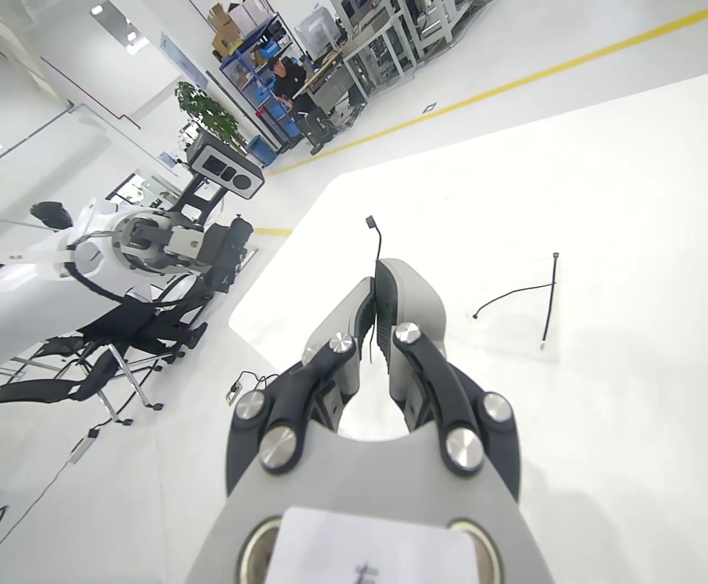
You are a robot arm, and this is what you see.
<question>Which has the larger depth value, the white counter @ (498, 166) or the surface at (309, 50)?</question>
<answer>the surface at (309, 50)</answer>
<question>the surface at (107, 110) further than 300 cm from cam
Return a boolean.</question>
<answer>true</answer>
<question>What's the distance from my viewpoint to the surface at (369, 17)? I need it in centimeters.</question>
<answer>around 304 cm</answer>
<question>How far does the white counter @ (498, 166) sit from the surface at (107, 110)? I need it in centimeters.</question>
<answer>around 743 cm</answer>
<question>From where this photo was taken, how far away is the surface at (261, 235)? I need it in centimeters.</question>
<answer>around 302 cm</answer>
